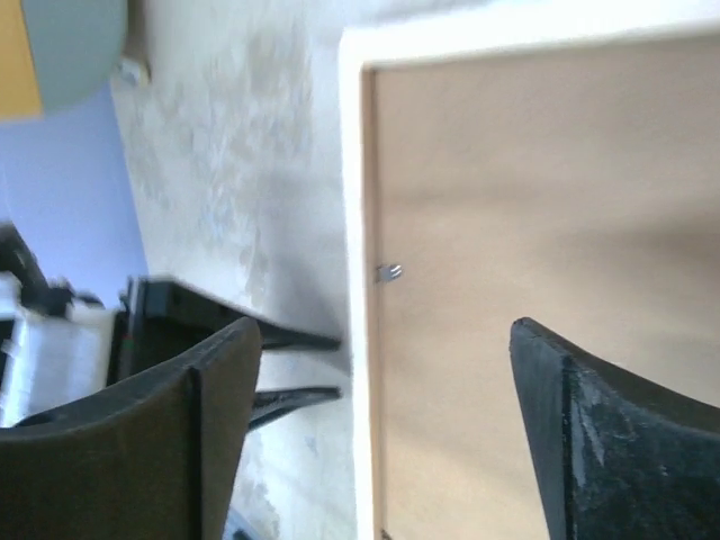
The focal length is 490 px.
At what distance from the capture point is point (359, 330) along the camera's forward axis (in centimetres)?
30.2

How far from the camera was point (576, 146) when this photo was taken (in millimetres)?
182

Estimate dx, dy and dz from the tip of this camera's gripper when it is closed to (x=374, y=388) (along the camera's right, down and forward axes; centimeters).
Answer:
(0.1, 5.6, 15.5)

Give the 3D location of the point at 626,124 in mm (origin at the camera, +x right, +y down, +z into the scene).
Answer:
(94, -51, 166)

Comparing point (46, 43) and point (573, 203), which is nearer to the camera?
point (573, 203)

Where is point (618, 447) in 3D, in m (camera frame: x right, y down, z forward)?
(0.043, 0.030, 0.079)

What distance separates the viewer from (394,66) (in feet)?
0.80

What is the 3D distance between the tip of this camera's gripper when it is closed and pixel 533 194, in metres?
0.10

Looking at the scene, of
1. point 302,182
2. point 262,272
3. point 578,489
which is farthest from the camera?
point 262,272

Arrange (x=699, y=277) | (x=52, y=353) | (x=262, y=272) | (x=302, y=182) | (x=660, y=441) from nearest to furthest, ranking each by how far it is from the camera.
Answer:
(x=660, y=441)
(x=699, y=277)
(x=52, y=353)
(x=302, y=182)
(x=262, y=272)

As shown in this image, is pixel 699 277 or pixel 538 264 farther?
pixel 538 264

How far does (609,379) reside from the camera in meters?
0.09

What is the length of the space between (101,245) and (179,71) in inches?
11.18

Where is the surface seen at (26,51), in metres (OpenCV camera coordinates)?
(-0.261, -0.172, 0.400)

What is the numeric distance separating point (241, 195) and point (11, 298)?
0.17 m

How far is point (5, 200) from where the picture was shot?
55.5 cm

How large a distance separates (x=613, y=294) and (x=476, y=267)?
6.6cm

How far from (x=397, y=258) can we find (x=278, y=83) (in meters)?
0.14

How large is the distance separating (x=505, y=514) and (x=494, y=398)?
67 millimetres

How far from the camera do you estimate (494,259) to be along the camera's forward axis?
0.22 m

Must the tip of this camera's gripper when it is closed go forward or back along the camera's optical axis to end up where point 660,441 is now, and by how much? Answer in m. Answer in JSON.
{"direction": "back", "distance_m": 0.084}

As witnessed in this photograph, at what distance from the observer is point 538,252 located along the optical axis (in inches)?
8.04

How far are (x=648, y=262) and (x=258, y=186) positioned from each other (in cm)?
27.7

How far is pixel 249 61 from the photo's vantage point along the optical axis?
34.4cm

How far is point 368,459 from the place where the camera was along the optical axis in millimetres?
319

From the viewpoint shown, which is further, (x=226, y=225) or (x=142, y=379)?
(x=226, y=225)

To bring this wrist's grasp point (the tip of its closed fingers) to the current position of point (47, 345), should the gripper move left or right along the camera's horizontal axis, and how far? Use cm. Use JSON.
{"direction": "left", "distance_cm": 13.4}
